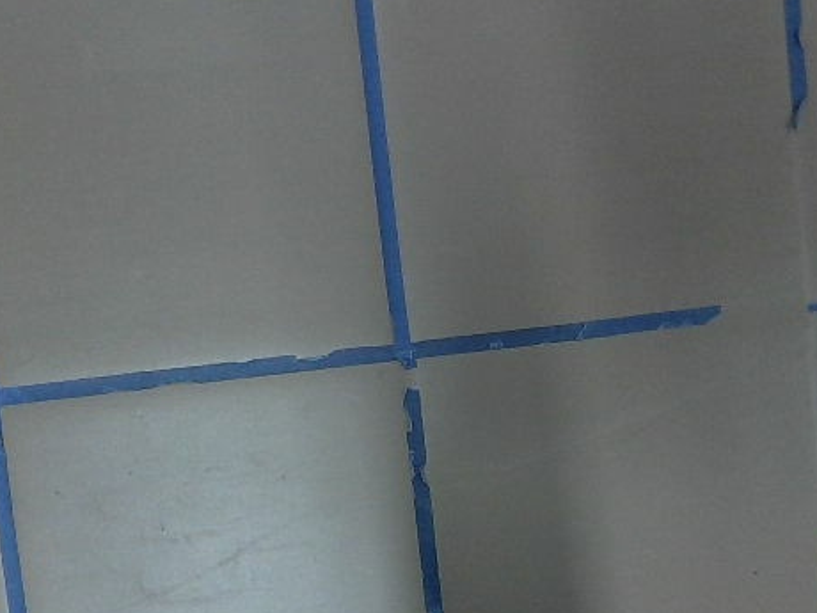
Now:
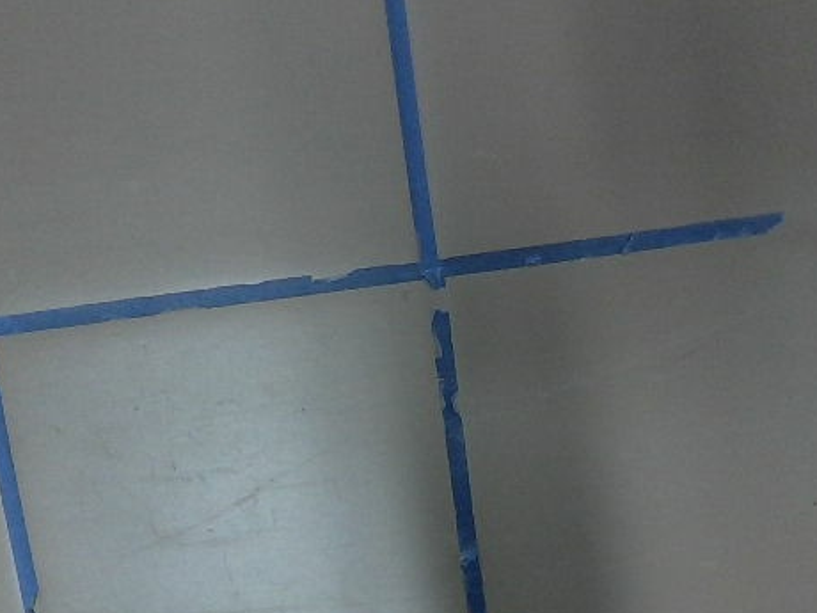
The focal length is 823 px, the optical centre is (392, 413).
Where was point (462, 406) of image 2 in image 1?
[430, 476]
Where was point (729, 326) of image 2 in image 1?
[673, 408]
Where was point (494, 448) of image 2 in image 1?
[459, 516]
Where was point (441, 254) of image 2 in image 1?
[413, 338]
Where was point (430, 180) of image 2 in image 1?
[403, 273]
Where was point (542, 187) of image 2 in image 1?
[504, 281]
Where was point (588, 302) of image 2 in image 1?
[545, 384]
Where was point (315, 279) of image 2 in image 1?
[299, 359]
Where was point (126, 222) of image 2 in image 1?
[129, 305]
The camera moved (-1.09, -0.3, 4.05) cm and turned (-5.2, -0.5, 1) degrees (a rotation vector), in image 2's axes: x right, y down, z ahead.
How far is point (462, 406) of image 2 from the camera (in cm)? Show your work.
Match in image 1: (430, 476)
Lens distortion: small
Without the rotation = (430, 476) rotated by (5.2, 0.5, -1) degrees = (438, 400)
Shift in x = 438 − 462 = -24 px
Pixels from centre = 438 − 392 = 46 px
Depth = (focal length × move right − pixels from centre × move ahead) ÷ shift = (823 × (-1.09) − 46 × 4.05) ÷ (-24) = (-897.07 − 186.3) ÷ (-24) = -1083.37 ÷ (-24) = 45.1 cm
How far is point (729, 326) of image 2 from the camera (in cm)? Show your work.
Match in image 1: (673, 408)
Lens distortion: small
Without the rotation = (673, 408) rotated by (5.2, 0.5, -1) degrees = (682, 328)
Shift in x = 682 − 729 = -47 px
Pixels from centre = 682 − 392 = 290 px
Depth = (focal length × move right − pixels from centre × move ahead) ÷ shift = (823 × (-1.09) − 290 × 4.05) ÷ (-47) = (-897.07 − 1174.5) ÷ (-47) = -2071.57 ÷ (-47) = 44.1 cm
